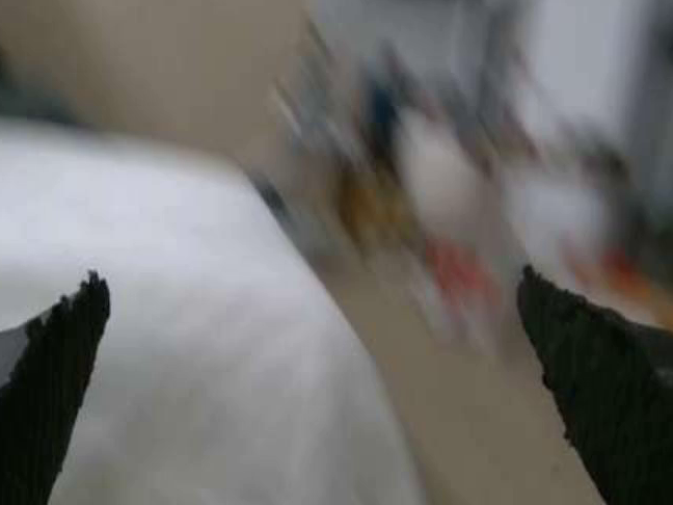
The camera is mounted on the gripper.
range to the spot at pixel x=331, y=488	49 cm
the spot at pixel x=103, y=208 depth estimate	47 cm
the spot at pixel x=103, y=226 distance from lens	44 cm
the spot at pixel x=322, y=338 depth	49 cm
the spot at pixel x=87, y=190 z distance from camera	51 cm
